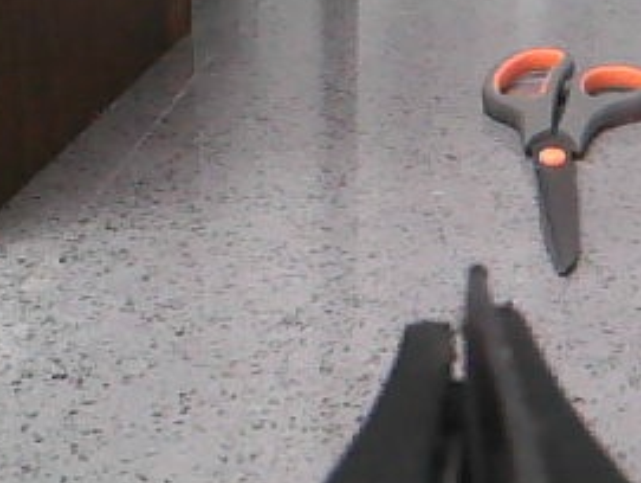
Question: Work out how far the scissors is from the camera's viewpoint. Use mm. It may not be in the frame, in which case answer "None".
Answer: 457

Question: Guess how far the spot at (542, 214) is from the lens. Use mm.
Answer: 401

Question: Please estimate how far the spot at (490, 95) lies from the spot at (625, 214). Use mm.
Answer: 106

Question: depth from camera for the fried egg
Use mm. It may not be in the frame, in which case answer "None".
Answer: None

